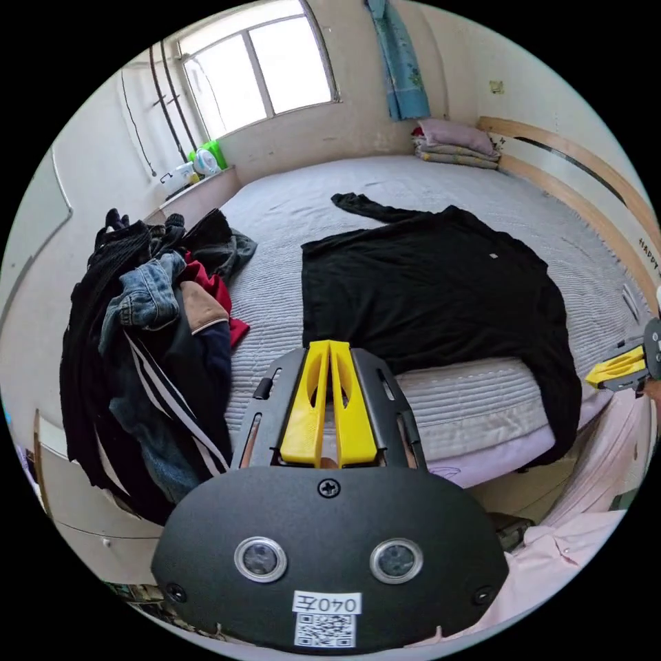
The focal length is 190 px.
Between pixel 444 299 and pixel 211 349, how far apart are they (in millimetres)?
391

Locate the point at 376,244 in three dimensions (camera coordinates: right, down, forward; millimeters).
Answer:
(96, -212, 415)

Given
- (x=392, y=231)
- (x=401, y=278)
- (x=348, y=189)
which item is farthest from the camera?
(x=348, y=189)

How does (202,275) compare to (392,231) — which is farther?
(392,231)

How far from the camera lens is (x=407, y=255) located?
1.222 feet

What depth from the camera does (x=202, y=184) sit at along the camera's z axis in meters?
1.02

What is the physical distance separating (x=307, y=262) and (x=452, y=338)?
34.1cm

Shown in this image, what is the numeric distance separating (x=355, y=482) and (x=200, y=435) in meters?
0.26

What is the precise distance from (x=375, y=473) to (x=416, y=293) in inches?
12.36

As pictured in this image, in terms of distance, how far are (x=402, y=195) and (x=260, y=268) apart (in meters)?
0.61

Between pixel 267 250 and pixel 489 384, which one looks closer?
pixel 489 384

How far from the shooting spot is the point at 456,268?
13.11 inches

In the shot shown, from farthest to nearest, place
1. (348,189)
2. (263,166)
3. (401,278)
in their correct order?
(263,166), (348,189), (401,278)

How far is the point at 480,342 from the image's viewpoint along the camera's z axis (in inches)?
9.65

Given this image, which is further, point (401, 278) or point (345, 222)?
point (345, 222)

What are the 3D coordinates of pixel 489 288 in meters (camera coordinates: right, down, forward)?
(0.291, -0.088, 0.291)

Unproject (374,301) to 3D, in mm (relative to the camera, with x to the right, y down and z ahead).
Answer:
(66, -56, 316)

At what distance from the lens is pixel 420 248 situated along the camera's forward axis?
1.263ft

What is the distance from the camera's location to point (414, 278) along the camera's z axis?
33.3cm

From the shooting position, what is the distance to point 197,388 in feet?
0.76

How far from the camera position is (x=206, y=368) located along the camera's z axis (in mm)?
257

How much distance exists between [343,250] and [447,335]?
0.30 m

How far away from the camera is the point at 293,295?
1.244ft
